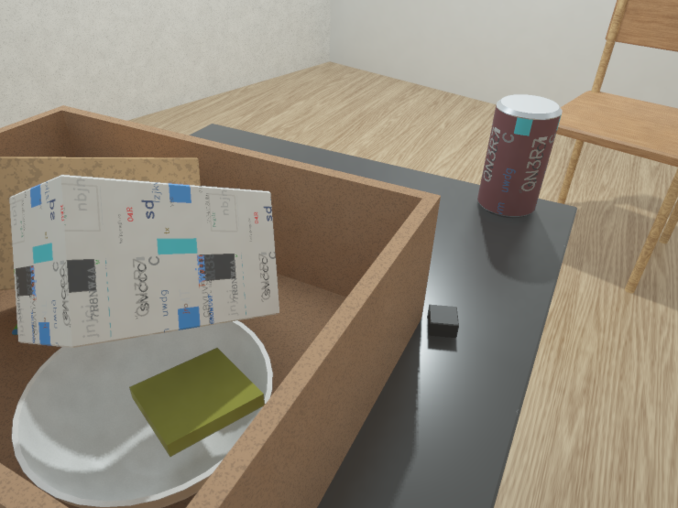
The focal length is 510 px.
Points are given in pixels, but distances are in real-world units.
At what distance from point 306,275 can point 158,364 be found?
155 mm

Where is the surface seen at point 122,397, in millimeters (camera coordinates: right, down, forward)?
(-152, 101, 358)

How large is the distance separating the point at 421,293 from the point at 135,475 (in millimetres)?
240

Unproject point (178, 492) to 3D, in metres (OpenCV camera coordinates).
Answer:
(-0.082, 0.122, 0.260)

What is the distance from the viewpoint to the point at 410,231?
0.34 metres

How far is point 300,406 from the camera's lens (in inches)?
9.24

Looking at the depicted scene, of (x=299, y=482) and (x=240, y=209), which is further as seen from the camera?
(x=240, y=209)

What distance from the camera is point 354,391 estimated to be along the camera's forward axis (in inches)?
12.27

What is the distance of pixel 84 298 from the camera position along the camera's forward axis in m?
0.23

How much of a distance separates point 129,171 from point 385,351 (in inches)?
8.40

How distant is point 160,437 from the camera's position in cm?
27.5

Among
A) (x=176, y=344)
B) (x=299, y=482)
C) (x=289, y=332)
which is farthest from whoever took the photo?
(x=289, y=332)

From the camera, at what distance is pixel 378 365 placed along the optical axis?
352 millimetres

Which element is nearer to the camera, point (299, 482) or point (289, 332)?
point (299, 482)

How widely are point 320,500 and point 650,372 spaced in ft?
4.46

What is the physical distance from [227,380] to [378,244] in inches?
6.60

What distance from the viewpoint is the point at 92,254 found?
238 millimetres

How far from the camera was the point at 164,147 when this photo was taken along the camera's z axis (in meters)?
0.47

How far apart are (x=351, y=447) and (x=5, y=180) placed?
0.898 feet

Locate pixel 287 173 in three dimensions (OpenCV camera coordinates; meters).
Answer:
(-0.042, -0.066, 0.421)

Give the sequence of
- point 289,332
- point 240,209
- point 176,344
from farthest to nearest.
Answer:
point 289,332
point 176,344
point 240,209

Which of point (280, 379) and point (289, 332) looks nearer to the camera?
point (280, 379)

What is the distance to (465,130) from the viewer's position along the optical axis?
2722 millimetres
